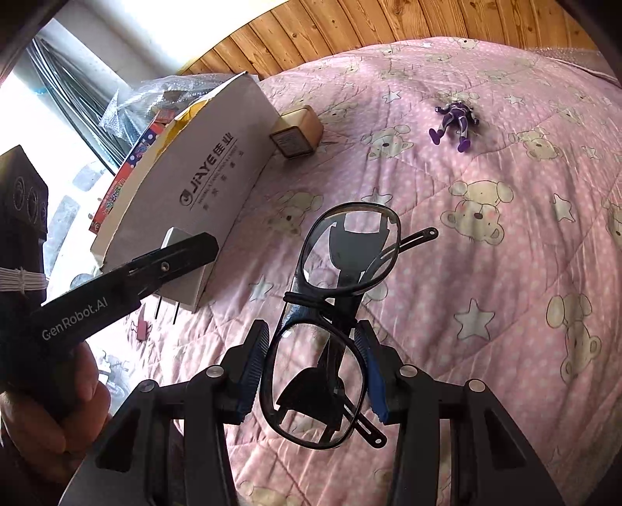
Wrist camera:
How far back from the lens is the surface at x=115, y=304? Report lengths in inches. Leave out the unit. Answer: 2.8
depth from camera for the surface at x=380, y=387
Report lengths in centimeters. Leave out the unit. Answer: 7.2
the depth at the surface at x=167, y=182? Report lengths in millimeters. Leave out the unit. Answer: 196
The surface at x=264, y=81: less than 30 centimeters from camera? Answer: No
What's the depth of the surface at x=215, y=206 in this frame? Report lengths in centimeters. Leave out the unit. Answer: 25.2
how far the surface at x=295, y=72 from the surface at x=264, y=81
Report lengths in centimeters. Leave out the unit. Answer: 14.0
